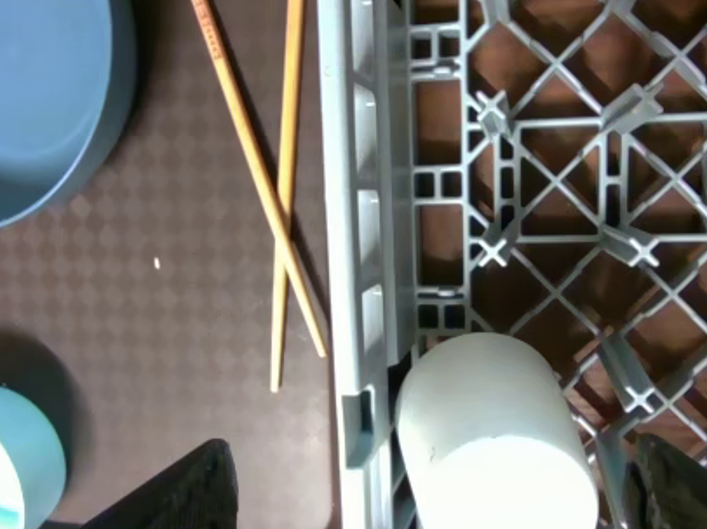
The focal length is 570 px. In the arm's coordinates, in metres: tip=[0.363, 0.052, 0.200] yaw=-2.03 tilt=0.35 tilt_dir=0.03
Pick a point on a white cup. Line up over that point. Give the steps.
White cup: at (490, 444)
Where the gripper would land: (490, 302)
Gap right in the image ≈ 0.008 m
Gap up in the image ≈ -0.027 m
Image right, in the arm's axes = (cos(yaw), sin(yaw)) = (cos(-2.03), sin(-2.03)) = (-0.443, -0.896)
Image up, in the arm's axes = (-sin(yaw), cos(yaw)) = (0.896, -0.443)
Move = gap right × image right + gap up × image up = 0.008 × (-0.443, -0.896) + (-0.027) × (0.896, -0.443) = (-0.028, 0.005) m
Goal = tip + move = (0.363, 0.052) + (-0.028, 0.005) = (0.335, 0.057) m
Distance to move = √((-0.028)² + 0.005²) = 0.028 m
Already lined up (within 0.02 m)? 0.028 ≥ 0.02, so no
